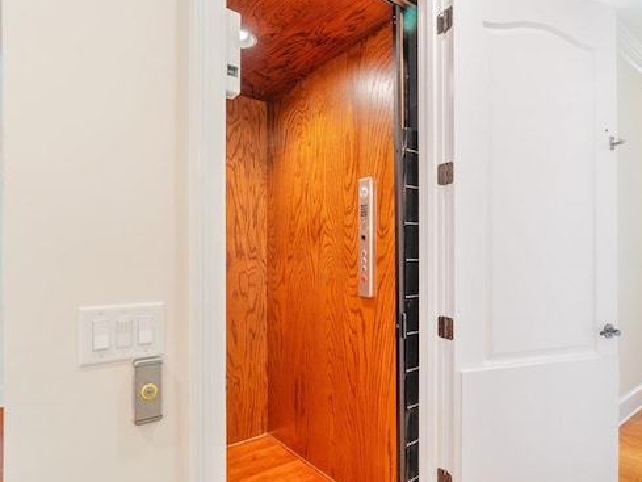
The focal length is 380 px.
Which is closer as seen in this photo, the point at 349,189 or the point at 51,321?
the point at 51,321

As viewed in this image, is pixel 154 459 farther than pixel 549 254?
No

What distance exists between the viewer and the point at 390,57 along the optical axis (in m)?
1.88

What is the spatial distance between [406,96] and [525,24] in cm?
53

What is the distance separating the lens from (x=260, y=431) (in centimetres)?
280

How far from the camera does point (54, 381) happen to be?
0.78 m

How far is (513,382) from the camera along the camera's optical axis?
145 cm

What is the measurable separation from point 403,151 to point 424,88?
0.87ft

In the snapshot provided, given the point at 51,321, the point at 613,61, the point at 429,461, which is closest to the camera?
the point at 51,321

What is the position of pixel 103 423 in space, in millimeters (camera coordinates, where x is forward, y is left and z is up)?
(817, 459, -386)

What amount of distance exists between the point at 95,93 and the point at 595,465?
2.24 metres

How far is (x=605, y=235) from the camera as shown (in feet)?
5.48

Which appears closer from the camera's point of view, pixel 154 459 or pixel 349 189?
pixel 154 459

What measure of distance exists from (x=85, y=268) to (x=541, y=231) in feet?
5.11

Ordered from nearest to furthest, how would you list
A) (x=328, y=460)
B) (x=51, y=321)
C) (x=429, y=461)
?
(x=51, y=321) < (x=429, y=461) < (x=328, y=460)

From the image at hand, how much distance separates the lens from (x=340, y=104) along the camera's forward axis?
223 cm

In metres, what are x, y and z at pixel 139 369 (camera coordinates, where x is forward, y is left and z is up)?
(0.85, 0.40, -0.28)

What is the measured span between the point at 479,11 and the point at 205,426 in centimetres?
167

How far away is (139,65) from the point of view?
882 mm

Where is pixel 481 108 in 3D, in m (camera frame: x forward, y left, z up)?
(1.46, -0.61, 0.50)

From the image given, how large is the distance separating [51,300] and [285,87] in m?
2.23

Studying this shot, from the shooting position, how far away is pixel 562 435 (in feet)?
5.01

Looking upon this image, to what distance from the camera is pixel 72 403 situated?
79 centimetres
